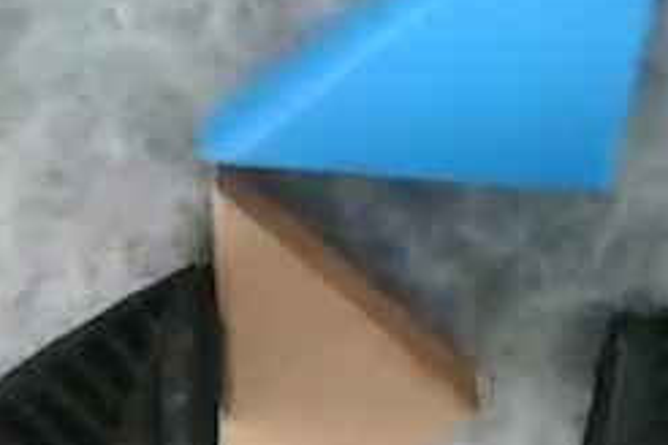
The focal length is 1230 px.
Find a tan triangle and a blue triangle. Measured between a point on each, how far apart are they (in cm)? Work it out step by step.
Tan triangle: pixel (321, 400), depth ≈ 11.4 cm
Blue triangle: pixel (484, 36), depth ≈ 9.6 cm
Gap in the image plane ≈ 3.5 cm
Depth gap = 11.4 - 9.6 = 1.8 cm
Straight-line distance = sqrt(gap in the image plane^2 + depth gap^2) = sqrt(3.5^2 + 1.8^2) = 3.9 cm
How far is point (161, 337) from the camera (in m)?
0.11
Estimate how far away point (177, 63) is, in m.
0.11
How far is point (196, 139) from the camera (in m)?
0.11
